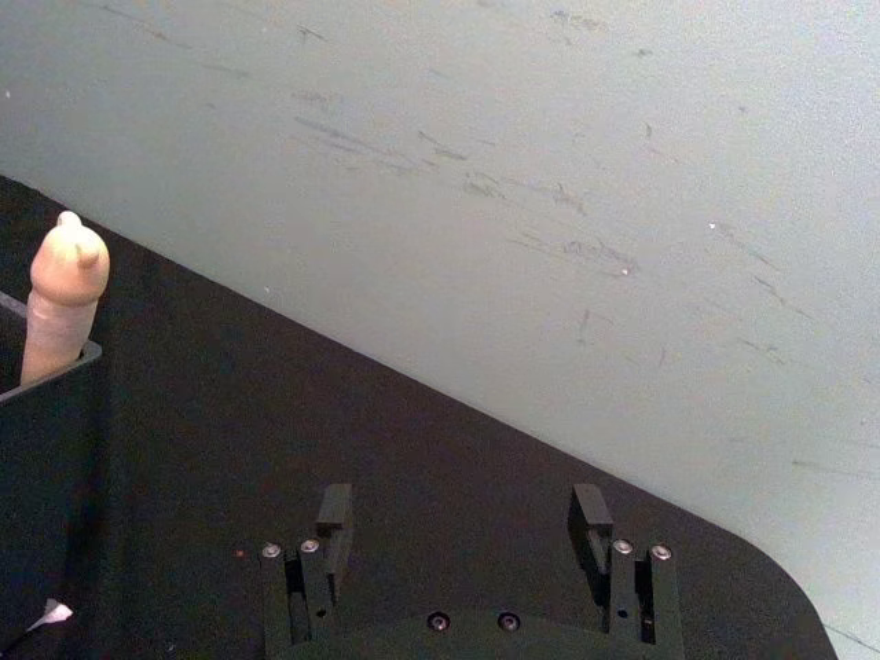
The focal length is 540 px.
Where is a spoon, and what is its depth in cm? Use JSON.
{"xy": [66, 289], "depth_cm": 14.0}
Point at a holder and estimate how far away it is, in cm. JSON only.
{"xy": [50, 453], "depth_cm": 16.3}
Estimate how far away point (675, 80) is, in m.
0.334
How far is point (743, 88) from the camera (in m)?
0.325
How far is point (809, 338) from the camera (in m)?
0.365
